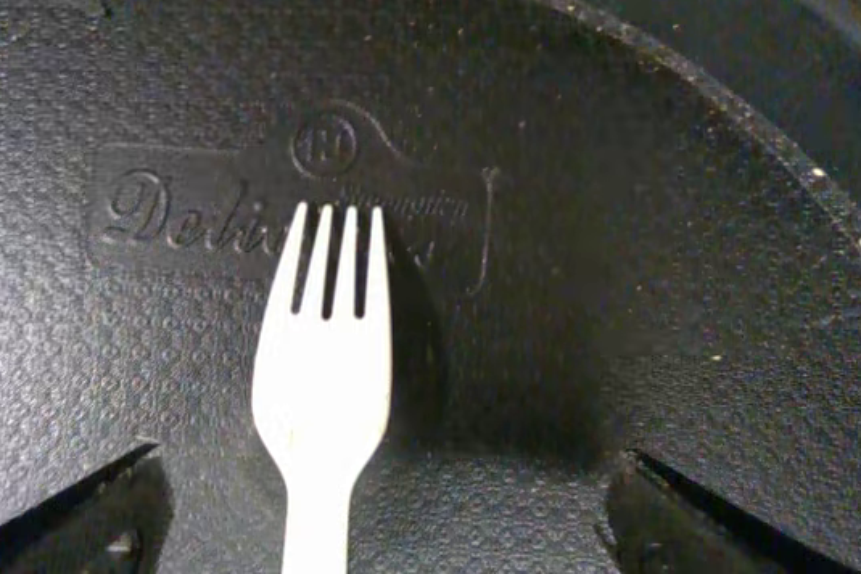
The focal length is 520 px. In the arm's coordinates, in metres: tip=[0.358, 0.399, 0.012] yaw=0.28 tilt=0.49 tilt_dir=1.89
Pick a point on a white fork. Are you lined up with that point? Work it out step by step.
White fork: pixel (321, 386)
Going straight down, the gripper lands at: (390, 456)
Gap right in the picture ≈ -0.013 m
Gap up in the picture ≈ 0.015 m
Picture right, in the arm's axes = (cos(yaw), sin(yaw)) = (cos(0.28), sin(0.28)) = (0.961, 0.276)
Picture up, in the arm's axes = (-sin(yaw), cos(yaw)) = (-0.276, 0.961)
Move = gap right · picture right + gap up · picture up = -0.013 · (0.961, 0.276) + 0.015 · (-0.276, 0.961) = (-0.017, 0.011) m
Target = tip + move = (0.358, 0.399) + (-0.017, 0.011) = (0.341, 0.410) m
Length of the move = √((-0.017)² + 0.011²) = 0.02025 m
Lined up (within 0.02 m)? 0.02025 ≥ 0.02, so no
